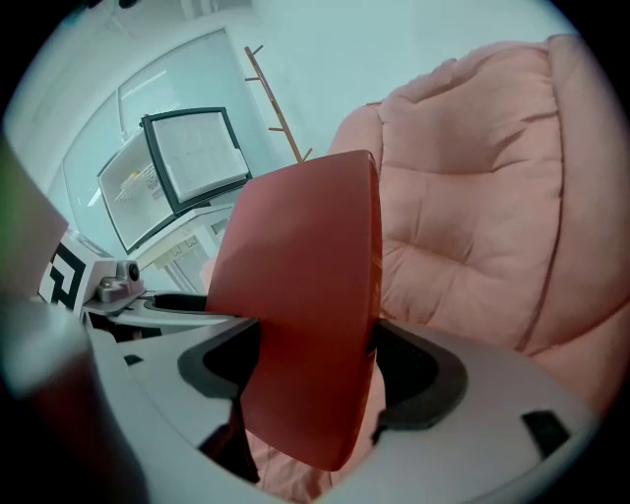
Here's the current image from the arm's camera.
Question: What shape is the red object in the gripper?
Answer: It is a flat, roughly rectangular slab with rounded corners.

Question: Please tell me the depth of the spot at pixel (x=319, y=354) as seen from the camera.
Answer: 0.072 m

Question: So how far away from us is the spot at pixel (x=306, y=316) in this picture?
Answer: 0.084 m

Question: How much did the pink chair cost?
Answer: Can't tell from the photo.

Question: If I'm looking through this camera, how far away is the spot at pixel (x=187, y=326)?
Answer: 0.076 m

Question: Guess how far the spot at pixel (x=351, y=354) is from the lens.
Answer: 0.066 m

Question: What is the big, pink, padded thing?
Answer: A cushioned armchair.

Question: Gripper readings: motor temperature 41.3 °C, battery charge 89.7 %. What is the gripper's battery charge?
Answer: 89.7 %

